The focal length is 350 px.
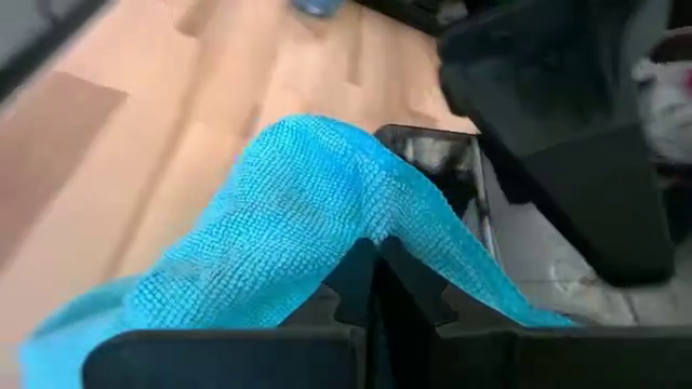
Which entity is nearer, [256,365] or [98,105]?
[256,365]

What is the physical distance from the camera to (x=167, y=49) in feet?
0.896

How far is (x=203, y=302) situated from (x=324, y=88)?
27.2 centimetres

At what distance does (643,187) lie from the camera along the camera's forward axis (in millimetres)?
78

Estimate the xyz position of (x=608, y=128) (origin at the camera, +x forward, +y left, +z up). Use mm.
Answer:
(82, -62, 16)

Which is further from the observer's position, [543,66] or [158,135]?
[158,135]

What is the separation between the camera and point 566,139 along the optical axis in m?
0.086

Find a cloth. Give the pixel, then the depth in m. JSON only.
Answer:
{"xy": [292, 216], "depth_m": 0.102}

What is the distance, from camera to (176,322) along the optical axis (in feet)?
0.272

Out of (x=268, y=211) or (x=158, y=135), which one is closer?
(x=268, y=211)

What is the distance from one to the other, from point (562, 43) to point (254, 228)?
96mm

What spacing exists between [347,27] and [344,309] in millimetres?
405

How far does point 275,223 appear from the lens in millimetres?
100

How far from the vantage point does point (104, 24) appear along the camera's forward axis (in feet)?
0.857

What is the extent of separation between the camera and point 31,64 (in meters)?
0.219

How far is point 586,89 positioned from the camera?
0.086 meters

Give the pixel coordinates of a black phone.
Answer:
(439, 162)

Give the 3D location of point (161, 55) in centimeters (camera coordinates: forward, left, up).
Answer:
(26.6, 14.1, 10.6)

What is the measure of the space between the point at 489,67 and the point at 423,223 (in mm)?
48
